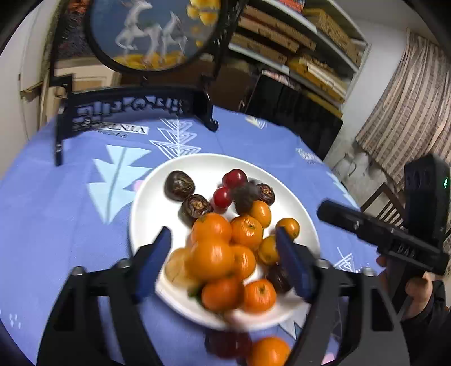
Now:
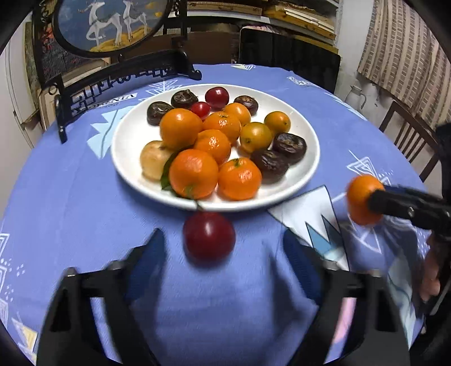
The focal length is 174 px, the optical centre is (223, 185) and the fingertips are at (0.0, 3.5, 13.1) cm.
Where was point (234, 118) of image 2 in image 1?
[258, 226]
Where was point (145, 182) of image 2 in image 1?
[169, 288]
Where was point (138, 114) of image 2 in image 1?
[156, 181]
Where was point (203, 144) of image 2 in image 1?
[237, 268]
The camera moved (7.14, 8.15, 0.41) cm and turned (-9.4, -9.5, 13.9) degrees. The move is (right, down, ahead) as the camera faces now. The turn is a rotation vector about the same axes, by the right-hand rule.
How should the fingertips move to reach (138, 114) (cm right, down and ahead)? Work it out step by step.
Match in image 1: (156, 181)
Lens distortion: too large to triangulate
Estimated depth ~ 21.5 cm
Right of the camera ~ -12.3 cm
Down from the camera ~ -10.3 cm
From the fingertips = (right, down, depth) - fingertips = (-12.3, -10.3, 21.5) - (0.0, 3.5, 13.1) = (-12.3, -13.8, 8.4) cm
If I closed now, would that point be between the fingertips? no
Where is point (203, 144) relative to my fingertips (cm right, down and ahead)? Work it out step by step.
Match in image 1: (237, 268)
Lens distortion: too large to triangulate
Estimated depth ~ 15.4 cm
Right of the camera ~ -1.8 cm
Down from the camera ~ -3.8 cm
From the fingertips = (right, down, depth) - fingertips = (-1.8, -3.8, 15.4) - (0.0, 3.5, 13.1) = (-1.8, -7.3, 2.3) cm
If I closed now, would that point be between the fingertips? no
